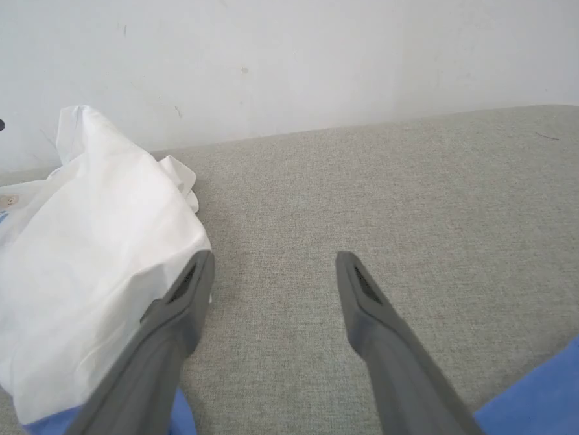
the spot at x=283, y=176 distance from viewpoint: 317 mm
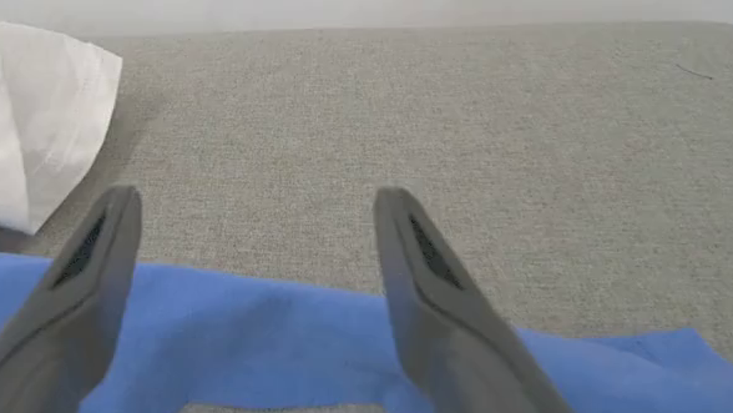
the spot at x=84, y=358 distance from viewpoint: 80 mm
